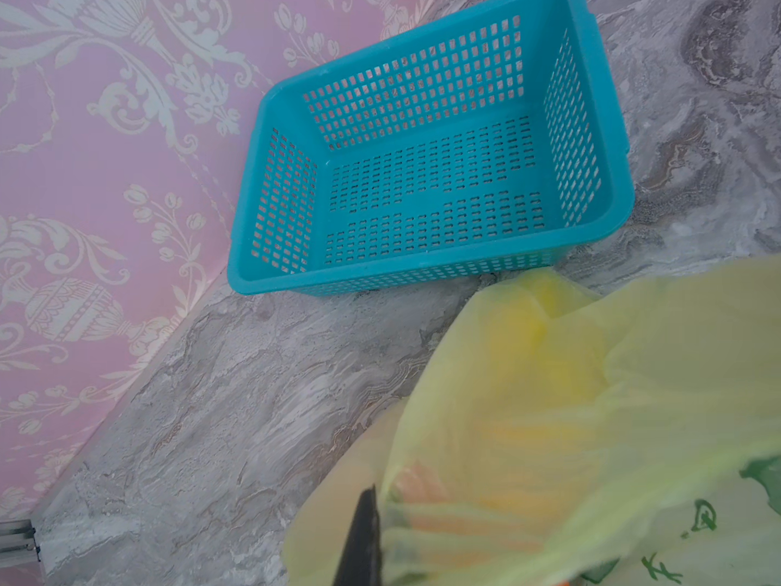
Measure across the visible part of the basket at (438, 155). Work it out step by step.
Physical span ≈ 35.5 cm
Opposite edges: (238, 205), (618, 103)
Apparent span = sqrt((618 - 238)^2 + (205 - 103)^2) = 393 px
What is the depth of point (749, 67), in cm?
34.7
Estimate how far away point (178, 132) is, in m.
0.421
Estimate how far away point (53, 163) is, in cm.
35.9
